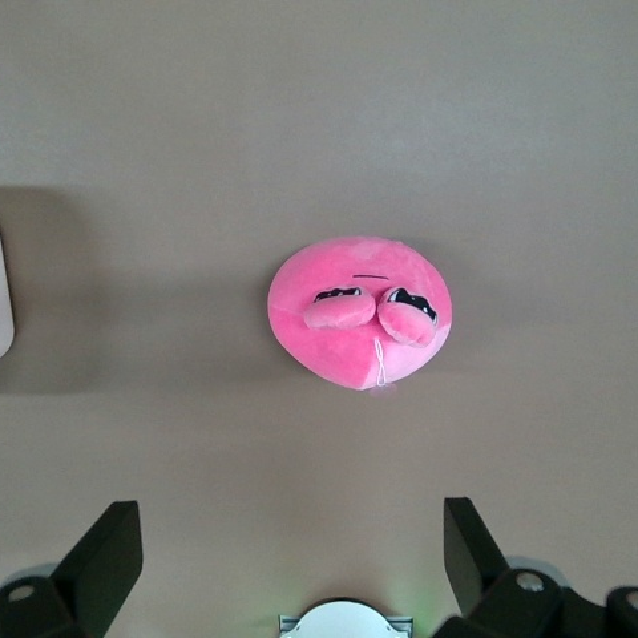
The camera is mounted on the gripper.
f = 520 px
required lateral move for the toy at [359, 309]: right
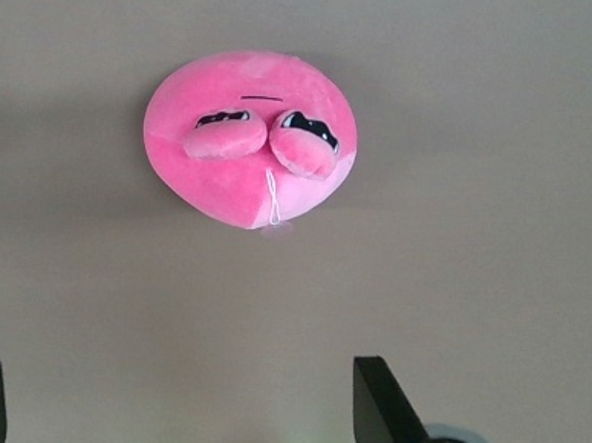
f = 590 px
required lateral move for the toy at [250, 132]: right
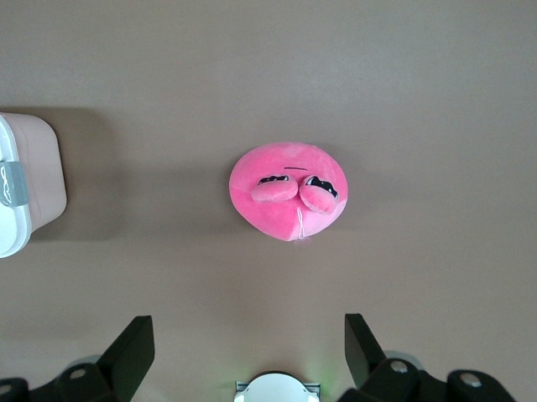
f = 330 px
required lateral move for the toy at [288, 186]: right
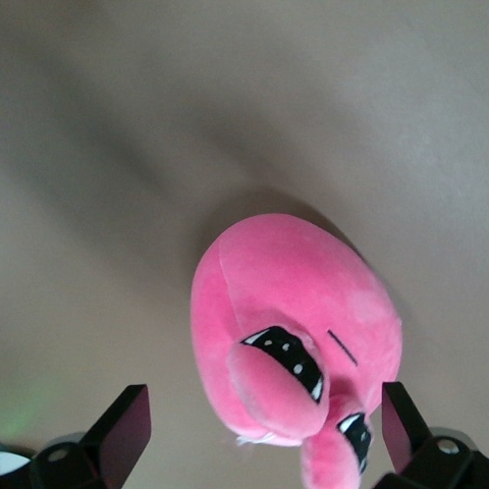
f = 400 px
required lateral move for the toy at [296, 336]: right
